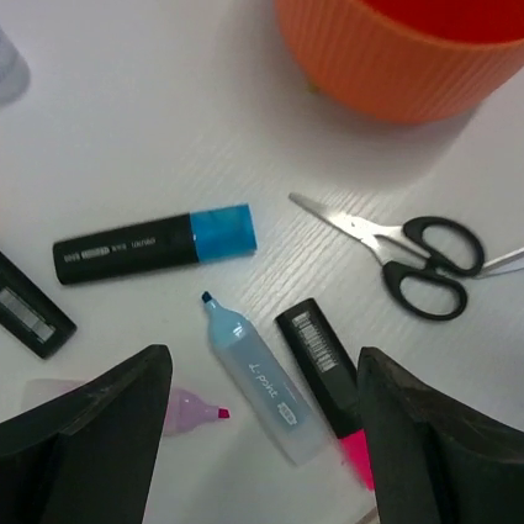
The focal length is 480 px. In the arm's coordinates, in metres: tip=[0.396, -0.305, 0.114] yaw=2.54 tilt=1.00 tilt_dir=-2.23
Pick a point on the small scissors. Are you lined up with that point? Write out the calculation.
Small scissors: pixel (407, 237)
Going straight down, the gripper lands at: (253, 356)
Offset right in the picture: about 0.087 m
Offset up in the picture: about 0.067 m
Picture right, in the arm's axes = (cos(yaw), sin(yaw)) = (cos(2.54), sin(2.54)) = (-0.824, 0.566)
Picture up, in the arm's axes = (-sin(yaw), cos(yaw)) = (-0.566, -0.824)
Move = offset right * picture right + offset up * picture up = 0.087 * (-0.824, 0.566) + 0.067 * (-0.566, -0.824) = (-0.110, -0.006) m
Goal = tip + move = (0.396, -0.305) + (-0.110, -0.006) = (0.286, -0.311) m
Length of the move = sqrt((-0.110)^2 + (-0.006)^2) = 0.110 m
Lined up (within 0.02 m)? 0.110 >= 0.02, so no
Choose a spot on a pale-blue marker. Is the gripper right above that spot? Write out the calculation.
Pale-blue marker: pixel (284, 412)
Going straight down, the gripper lands at: (253, 356)
Offset right in the picture: about 0.016 m
Offset up in the picture: about -0.029 m
Picture right, in the arm's axes = (cos(yaw), sin(yaw)) = (cos(2.54), sin(2.54)) = (-0.824, 0.566)
Picture up, in the arm's axes = (-sin(yaw), cos(yaw)) = (-0.566, -0.824)
Move = offset right * picture right + offset up * picture up = 0.016 * (-0.824, 0.566) + (-0.029) * (-0.566, -0.824) = (0.003, 0.033) m
Goal = tip + move = (0.396, -0.305) + (0.003, 0.033) = (0.399, -0.272) m
Length of the move = sqrt(0.003^2 + 0.033^2) = 0.033 m
Lined up (within 0.02 m)? 0.033 >= 0.02, so no
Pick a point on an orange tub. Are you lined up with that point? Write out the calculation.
Orange tub: pixel (398, 61)
Going straight down, the gripper lands at: (253, 356)
Offset right in the picture: about 0.059 m
Offset up in the picture: about 0.124 m
Picture right, in the arm's axes = (cos(yaw), sin(yaw)) = (cos(2.54), sin(2.54)) = (-0.824, 0.566)
Picture up, in the arm's axes = (-sin(yaw), cos(yaw)) = (-0.566, -0.824)
Move = offset right * picture right + offset up * picture up = 0.059 * (-0.824, 0.566) + 0.124 * (-0.566, -0.824) = (-0.119, -0.069) m
Goal = tip + move = (0.396, -0.305) + (-0.119, -0.069) = (0.277, -0.374) m
Length of the move = sqrt((-0.119)^2 + (-0.069)^2) = 0.138 m
Lined up (within 0.02 m)? 0.138 >= 0.02, so no
